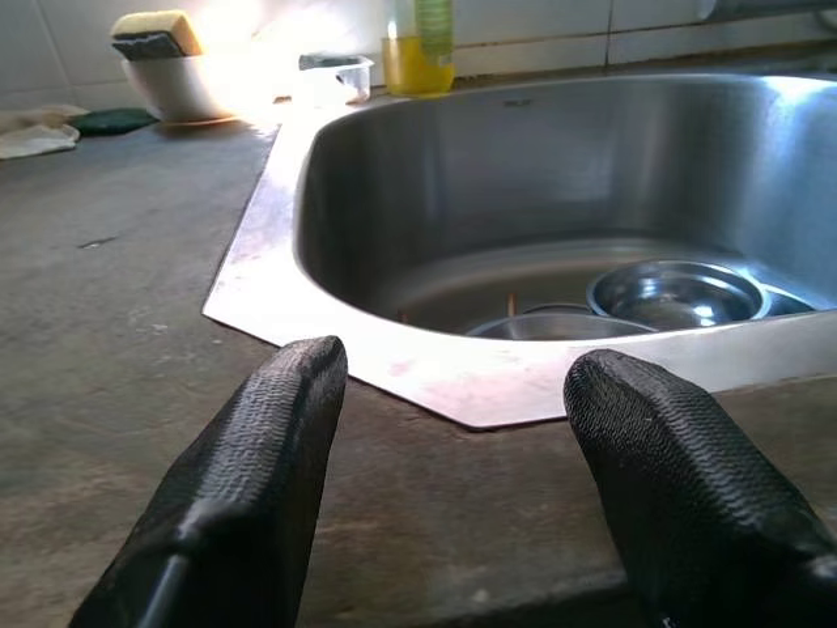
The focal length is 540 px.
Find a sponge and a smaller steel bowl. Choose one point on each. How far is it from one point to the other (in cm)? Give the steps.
Sponge: pixel (158, 33), depth: about 42.1 cm
Smaller steel bowl: pixel (663, 295), depth: about 51.2 cm
Gap in the image plane: about 48.4 cm
Depth gap = 51.2 - 42.1 = 9.1 cm
Straight-line distance = sqrt(gap in the image plane^2 + depth gap^2) = sqrt(48.4^2 + 9.1^2) = 49.2 cm
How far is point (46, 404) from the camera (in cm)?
13.9
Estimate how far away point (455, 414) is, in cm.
12.3
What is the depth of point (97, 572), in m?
0.09
